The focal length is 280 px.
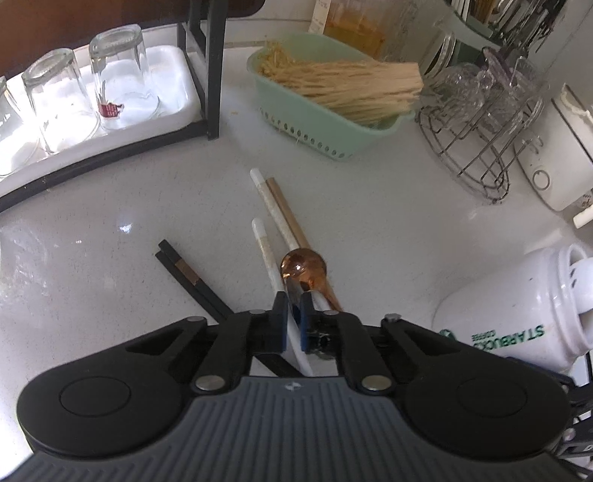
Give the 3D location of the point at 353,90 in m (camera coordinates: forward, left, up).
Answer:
(0.205, -0.047, 0.123)

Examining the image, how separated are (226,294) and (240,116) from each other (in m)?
0.167

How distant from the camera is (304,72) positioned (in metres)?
0.207

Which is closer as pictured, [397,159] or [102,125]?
[102,125]

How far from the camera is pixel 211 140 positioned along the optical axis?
0.227 meters

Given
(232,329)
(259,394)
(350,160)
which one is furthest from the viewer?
(350,160)

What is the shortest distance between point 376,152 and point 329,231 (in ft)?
0.368

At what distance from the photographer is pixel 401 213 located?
0.242m

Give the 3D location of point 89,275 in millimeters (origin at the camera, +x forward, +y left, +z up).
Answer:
(157, 144, -25)

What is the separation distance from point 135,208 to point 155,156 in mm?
51

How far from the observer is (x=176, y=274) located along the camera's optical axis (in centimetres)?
17.0

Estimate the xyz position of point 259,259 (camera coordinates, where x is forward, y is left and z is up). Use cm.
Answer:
(19.3, 2.5, -1.3)

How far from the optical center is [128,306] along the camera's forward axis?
6.19 inches

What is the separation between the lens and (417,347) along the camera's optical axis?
75mm

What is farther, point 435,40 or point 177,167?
point 435,40

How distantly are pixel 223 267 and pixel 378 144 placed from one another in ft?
0.658

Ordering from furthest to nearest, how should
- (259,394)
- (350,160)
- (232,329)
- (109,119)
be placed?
1. (350,160)
2. (109,119)
3. (232,329)
4. (259,394)

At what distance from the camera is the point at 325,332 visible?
0.342ft

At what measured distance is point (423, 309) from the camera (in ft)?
0.677

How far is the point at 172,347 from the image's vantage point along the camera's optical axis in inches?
2.88

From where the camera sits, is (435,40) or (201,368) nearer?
(201,368)

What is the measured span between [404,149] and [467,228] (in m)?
0.110

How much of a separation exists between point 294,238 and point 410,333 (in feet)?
0.409
